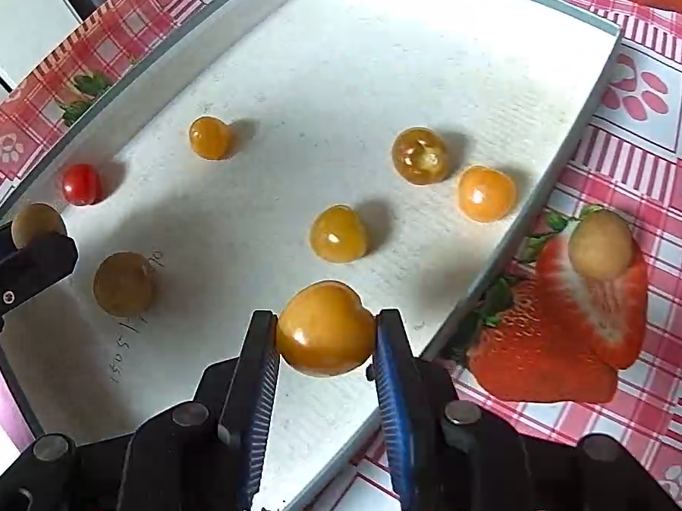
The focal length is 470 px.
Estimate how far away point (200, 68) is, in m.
0.270
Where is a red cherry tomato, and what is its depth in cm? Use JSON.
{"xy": [79, 181], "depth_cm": 22.5}
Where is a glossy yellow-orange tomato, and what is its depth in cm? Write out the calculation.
Position in the image: (484, 192)
Opposite edges: (486, 167), (486, 222)
Size in pixels = 222 - 167 = 55 px
Physical size ≈ 2.1 cm
Distance from the camera = focal length * physical size / size in pixels = 470 * 2.1 / 55 = 17.9 cm
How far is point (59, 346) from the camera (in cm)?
19.5
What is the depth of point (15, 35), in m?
0.984
